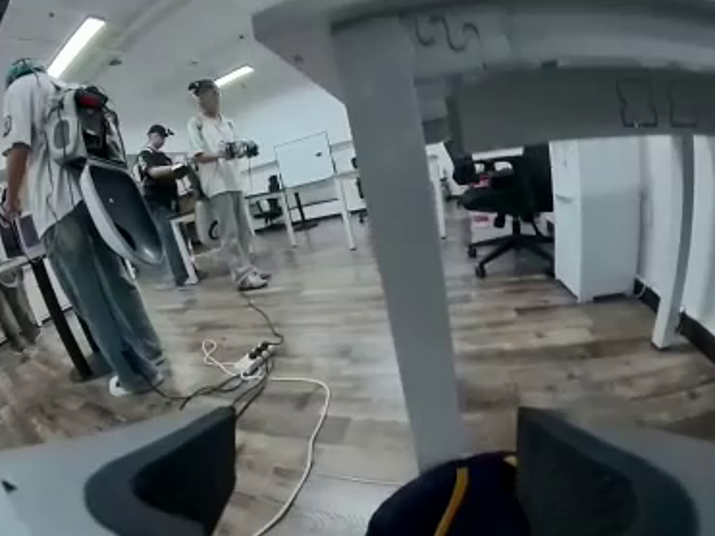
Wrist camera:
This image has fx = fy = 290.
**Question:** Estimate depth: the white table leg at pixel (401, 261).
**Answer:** Approx. 21.6 cm

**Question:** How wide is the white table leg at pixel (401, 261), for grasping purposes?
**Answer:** Approx. 5.0 cm

